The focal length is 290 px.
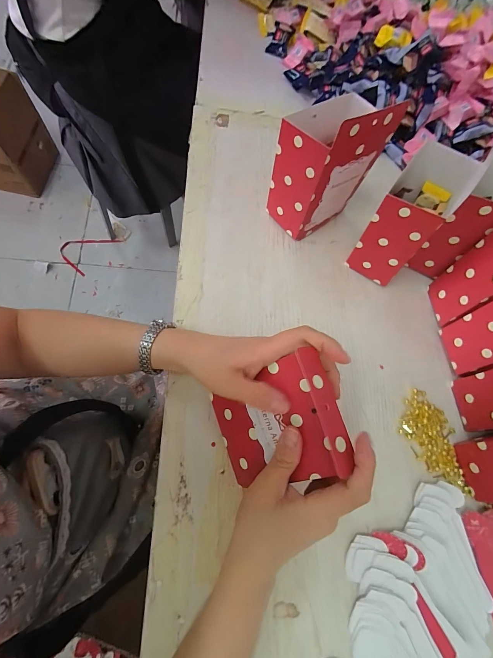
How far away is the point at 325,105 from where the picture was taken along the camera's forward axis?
31.2 centimetres

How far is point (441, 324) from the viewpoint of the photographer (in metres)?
0.380

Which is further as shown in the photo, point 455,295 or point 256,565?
point 455,295

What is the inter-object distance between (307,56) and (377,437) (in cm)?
60.0

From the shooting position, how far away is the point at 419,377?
363mm

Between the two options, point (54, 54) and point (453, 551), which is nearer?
point (453, 551)

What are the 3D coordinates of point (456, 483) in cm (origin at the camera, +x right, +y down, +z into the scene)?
(24.0, 17.8, 32.1)

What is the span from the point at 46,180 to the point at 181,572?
1.437m

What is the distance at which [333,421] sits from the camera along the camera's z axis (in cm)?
21.0

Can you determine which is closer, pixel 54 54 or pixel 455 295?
pixel 455 295

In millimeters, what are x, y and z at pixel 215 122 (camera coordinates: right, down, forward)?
(-46, -307, 454)

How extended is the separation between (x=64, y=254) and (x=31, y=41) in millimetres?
670

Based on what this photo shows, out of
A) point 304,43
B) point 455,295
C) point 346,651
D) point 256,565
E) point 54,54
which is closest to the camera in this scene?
point 256,565

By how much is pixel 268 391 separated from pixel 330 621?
247 mm

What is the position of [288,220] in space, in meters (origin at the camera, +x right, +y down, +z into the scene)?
(0.056, -0.139, 0.388)

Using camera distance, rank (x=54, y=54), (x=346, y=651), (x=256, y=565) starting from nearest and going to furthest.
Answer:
(x=256, y=565) < (x=346, y=651) < (x=54, y=54)

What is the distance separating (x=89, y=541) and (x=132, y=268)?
0.972m

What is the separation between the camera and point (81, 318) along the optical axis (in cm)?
31.0

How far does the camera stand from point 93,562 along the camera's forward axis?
331 mm

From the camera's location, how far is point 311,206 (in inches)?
13.85

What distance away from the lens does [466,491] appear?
320 mm

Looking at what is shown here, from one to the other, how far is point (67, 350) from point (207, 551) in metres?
0.242

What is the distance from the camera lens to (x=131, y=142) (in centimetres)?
69.5
